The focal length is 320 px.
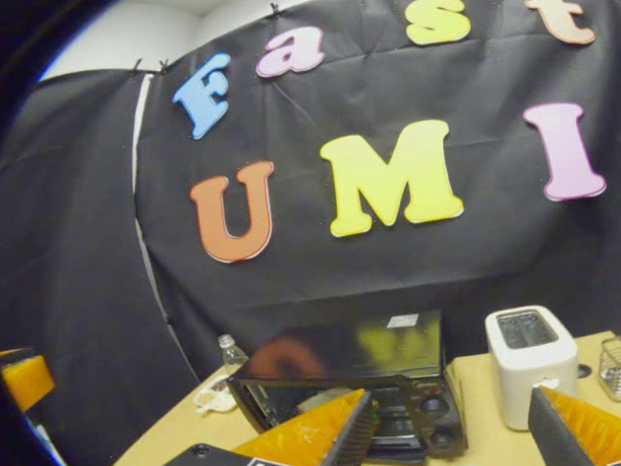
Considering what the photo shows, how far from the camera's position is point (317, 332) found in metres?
0.552

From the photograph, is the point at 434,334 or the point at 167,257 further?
the point at 167,257

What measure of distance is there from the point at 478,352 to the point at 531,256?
311 millimetres

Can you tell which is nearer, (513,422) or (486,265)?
(513,422)

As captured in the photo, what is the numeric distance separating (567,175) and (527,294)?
0.361 metres

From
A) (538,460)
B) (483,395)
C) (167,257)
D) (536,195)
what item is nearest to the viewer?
(538,460)

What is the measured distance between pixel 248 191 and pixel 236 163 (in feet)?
0.382

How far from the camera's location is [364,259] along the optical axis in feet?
2.626

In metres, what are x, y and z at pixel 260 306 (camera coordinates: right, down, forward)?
(-0.158, 0.235, 0.918)

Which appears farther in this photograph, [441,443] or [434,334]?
[434,334]

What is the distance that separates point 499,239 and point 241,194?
0.743 meters

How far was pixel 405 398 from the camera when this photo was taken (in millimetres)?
317

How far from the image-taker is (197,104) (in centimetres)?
102.0

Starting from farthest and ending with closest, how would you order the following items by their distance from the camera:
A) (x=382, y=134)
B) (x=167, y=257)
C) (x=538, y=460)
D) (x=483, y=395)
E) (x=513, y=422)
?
(x=167, y=257) → (x=382, y=134) → (x=483, y=395) → (x=513, y=422) → (x=538, y=460)

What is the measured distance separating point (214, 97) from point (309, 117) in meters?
0.421

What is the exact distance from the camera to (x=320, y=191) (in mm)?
858

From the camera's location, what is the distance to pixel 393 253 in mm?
767

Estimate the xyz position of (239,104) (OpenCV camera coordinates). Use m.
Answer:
(-0.284, -0.483, 0.985)

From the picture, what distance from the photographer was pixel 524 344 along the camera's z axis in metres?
0.344

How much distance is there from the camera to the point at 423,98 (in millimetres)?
752

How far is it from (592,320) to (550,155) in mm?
502

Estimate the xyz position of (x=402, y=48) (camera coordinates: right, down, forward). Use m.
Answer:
(0.199, -0.634, 0.776)

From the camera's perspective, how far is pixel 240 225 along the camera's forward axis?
954 mm
